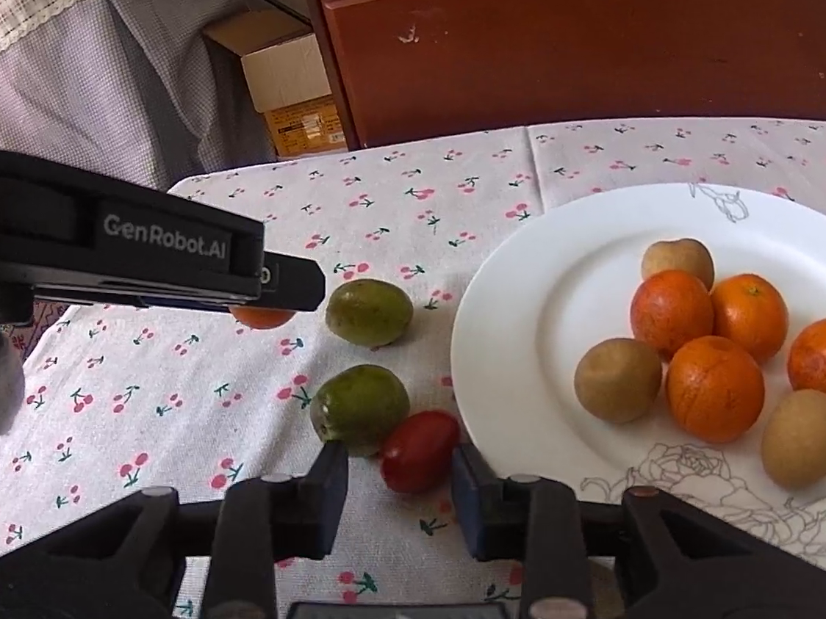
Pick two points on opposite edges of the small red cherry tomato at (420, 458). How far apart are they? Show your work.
Real size ≈ 2.4 cm
Edge pixels: (420, 413), (420, 492)
Size in pixels = 492 - 413 = 79 px
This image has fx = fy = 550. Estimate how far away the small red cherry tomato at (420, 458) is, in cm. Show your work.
Depth = focal length × real size / size in pixels = 550 × 2.4 / 79 = 16.7 cm
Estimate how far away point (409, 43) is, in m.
0.361
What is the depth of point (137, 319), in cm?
28.4
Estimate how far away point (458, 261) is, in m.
0.255
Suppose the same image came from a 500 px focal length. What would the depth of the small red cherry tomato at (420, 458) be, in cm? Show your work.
Depth = focal length × real size / size in pixels = 500 × 2.4 / 79 = 15.2 cm
